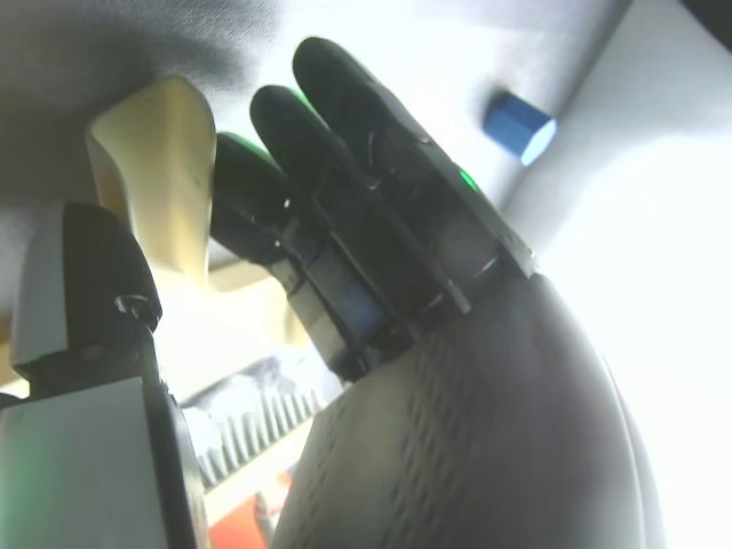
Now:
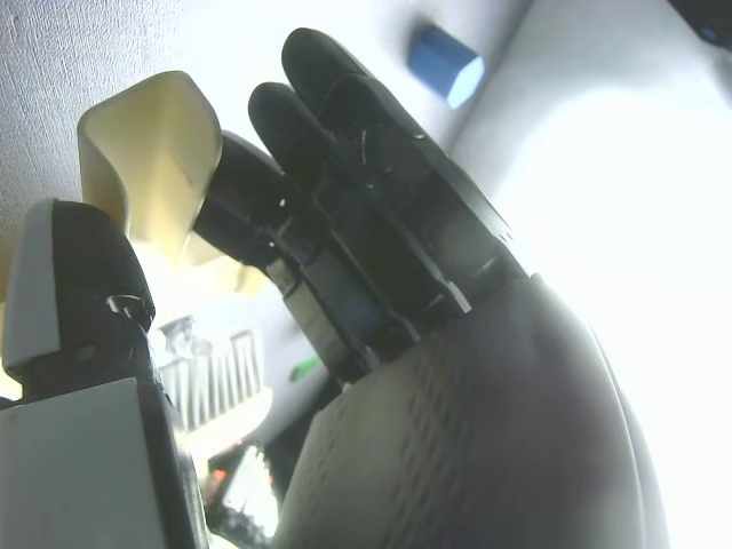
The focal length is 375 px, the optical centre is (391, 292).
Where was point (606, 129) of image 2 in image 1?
[676, 178]
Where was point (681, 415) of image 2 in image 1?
out of view
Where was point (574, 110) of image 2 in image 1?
[642, 159]
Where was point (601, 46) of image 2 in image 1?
[668, 100]
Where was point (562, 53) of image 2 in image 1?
[627, 106]
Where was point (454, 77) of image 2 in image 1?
[529, 138]
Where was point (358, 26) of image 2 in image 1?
[445, 101]
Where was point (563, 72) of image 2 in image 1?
[629, 124]
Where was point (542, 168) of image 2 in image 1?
[608, 214]
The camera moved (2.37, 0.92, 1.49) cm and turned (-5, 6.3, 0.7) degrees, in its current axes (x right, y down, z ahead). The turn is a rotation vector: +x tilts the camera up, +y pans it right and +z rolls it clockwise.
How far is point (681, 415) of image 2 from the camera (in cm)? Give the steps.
In image 1: out of view, so can't triangulate
Estimated depth ≈ 42.9 cm
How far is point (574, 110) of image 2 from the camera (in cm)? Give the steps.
In image 1: (642, 159)
Lens distortion: small
With the camera's turn undone = (642, 159) rotated by (5, -6.3, -0.7) degrees = (592, 128)
Shift in x = 592 - 574 = 18 px
Pixels from centre = 592 - 391 = 201 px
Depth = (focal length · move right - pixels from centre · move ahead) / shift = (375 · 2.37 - 201 · 1.49) / 18 = (888.75 - 299.49) / 18 = 589.26 / 18 = 32.7 cm
